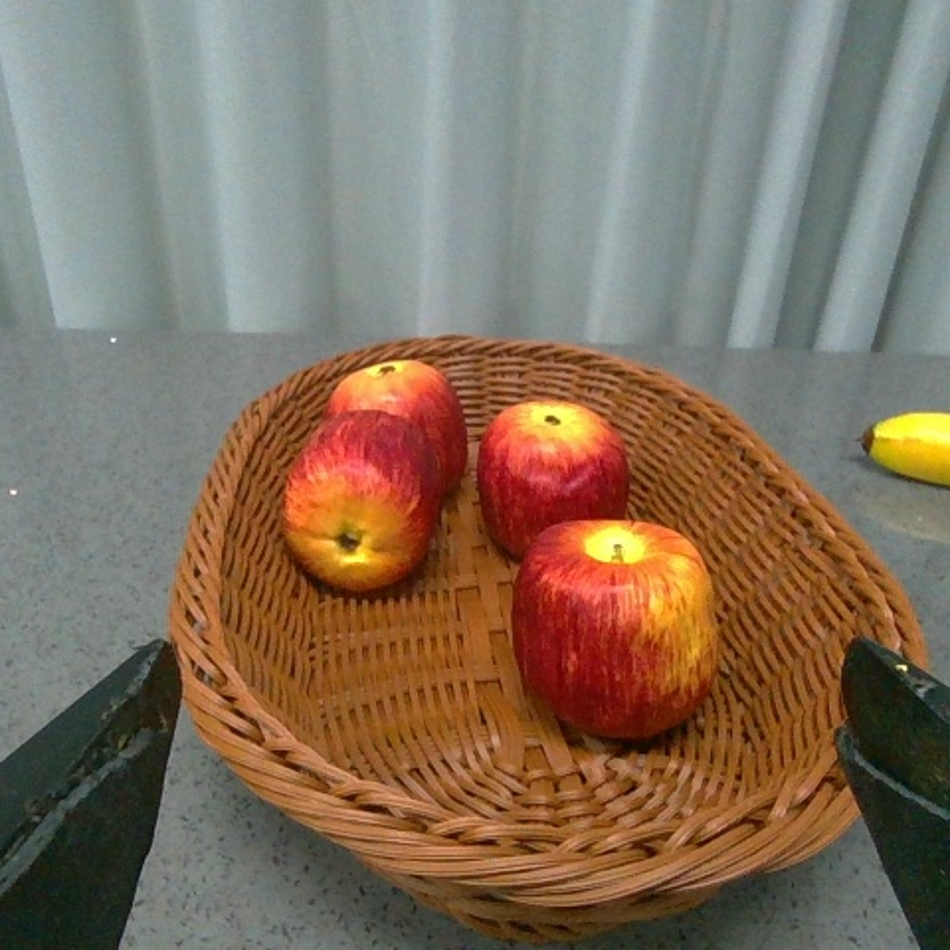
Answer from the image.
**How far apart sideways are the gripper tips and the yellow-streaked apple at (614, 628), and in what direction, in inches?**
Right 1.9in.

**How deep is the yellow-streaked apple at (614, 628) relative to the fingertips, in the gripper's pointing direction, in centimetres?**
Approx. 10.5cm.

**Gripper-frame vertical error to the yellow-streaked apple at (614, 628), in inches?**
Down 3.3in.

